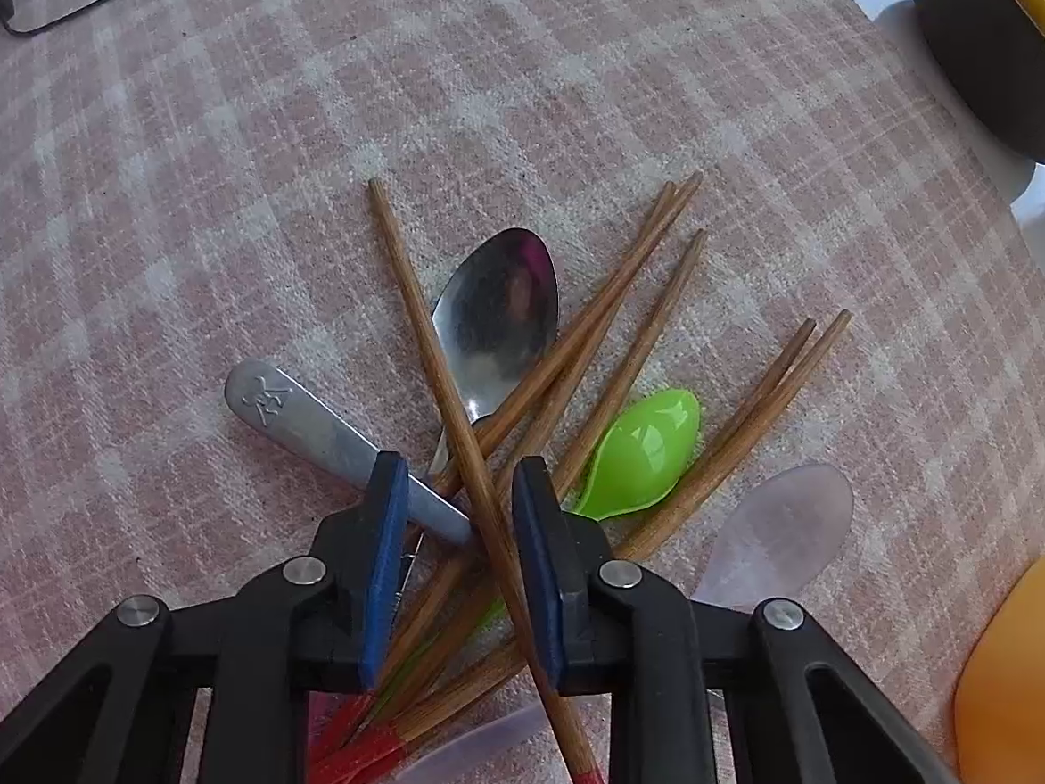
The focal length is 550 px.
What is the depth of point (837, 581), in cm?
12.9
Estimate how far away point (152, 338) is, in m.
0.158
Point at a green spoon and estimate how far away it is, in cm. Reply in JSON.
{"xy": [645, 445], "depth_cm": 13.7}
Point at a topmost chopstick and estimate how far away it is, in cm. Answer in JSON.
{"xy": [422, 329], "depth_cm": 15.0}
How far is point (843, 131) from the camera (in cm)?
17.0
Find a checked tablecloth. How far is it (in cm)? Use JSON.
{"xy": [359, 79], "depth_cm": 18.0}
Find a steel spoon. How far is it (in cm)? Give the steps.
Position in the image: (497, 307)
Endpoints: (450, 370), (548, 252)
Size in the image = sqrt((548 - 450)^2 + (370 - 252)^2) = 153 px
Physical size: about 4.1 cm
Distance = focal length * physical size / size in the image = 550 * 4.1 / 153 = 14.7 cm
